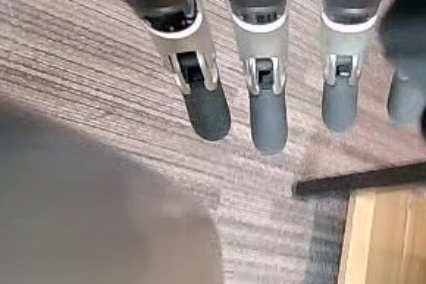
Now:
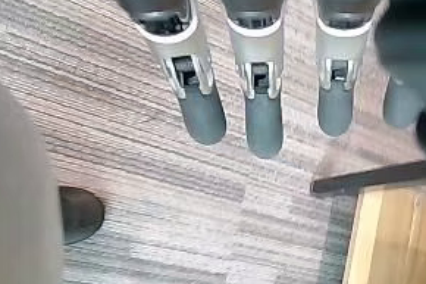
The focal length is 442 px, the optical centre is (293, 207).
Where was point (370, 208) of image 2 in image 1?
[363, 212]
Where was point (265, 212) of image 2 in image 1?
[243, 219]
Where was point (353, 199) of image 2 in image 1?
[341, 202]
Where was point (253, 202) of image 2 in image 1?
[229, 208]
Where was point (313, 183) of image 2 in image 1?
[296, 184]
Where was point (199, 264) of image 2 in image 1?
hidden
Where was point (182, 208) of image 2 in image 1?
hidden
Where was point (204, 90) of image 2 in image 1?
moved
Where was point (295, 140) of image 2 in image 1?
hidden
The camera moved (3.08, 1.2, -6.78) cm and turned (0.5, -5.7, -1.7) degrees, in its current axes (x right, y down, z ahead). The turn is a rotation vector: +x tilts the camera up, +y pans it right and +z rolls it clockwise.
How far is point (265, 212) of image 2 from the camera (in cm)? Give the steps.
Match in image 1: (243, 219)
Lens distortion: small
Corrected for the turn = (243, 219) rotated by (-0.5, 5.7, 1.7) degrees = (287, 222)
Disparity in x = 287 - 265 = 22 px
Pixels from centre = 287 - 293 = -6 px
Depth = (focal length * move right - pixels from centre * move ahead) / disparity = (442 * 3.08 - (-6) * (-6.78)) / 22 = (1361.36 - 40.68) / 22 = 1320.68 / 22 = 60.0 cm
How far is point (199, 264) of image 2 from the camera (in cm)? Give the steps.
Match in image 1: hidden, so can't triangulate
Depth by eye ≈ 55.7 cm
